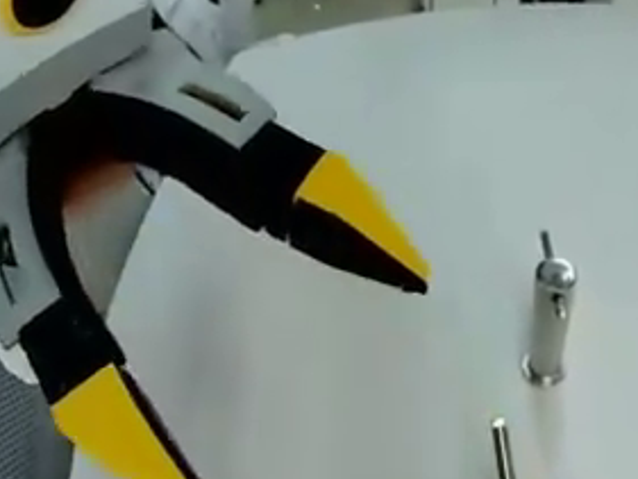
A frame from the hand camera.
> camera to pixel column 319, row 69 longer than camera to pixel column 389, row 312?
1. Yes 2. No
1
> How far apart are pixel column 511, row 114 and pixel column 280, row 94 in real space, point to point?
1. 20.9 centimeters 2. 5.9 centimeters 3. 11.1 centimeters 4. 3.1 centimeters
1
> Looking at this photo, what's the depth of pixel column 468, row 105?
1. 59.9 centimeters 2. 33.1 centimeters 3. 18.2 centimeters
2
